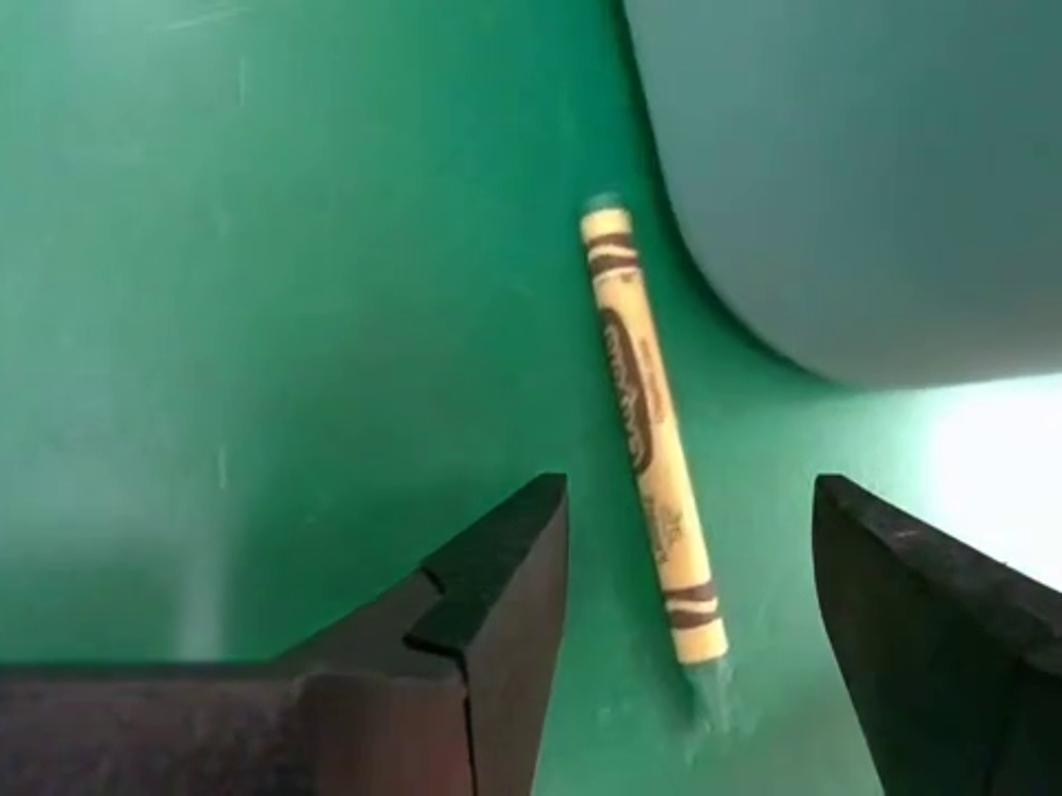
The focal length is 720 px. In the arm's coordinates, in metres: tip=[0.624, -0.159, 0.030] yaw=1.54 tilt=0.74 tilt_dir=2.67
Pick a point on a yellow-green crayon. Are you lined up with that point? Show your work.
Yellow-green crayon: at (653, 452)
Where the gripper would land if lowered straight down: (684, 523)
Offset right in the image ≈ -0.005 m
Offset up in the image ≈ 0.012 m
Image right, in the arm's axes = (cos(yaw), sin(yaw)) = (cos(1.54), sin(1.54)) = (0.031, 1.000)
Image up, in the arm's axes = (-sin(yaw), cos(yaw)) = (-1.000, 0.031)
Move = offset right * image right + offset up * image up = -0.005 * (0.031, 1.000) + 0.012 * (-1.000, 0.031) = (-0.012, -0.005) m
Target = tip + move = (0.624, -0.159) + (-0.012, -0.005) = (0.612, -0.164) m
Distance to move = sqrt((-0.012)^2 + (-0.005)^2) = 0.013 m
Lined up (within 0.02 m)? 0.013 < 0.02, so yes
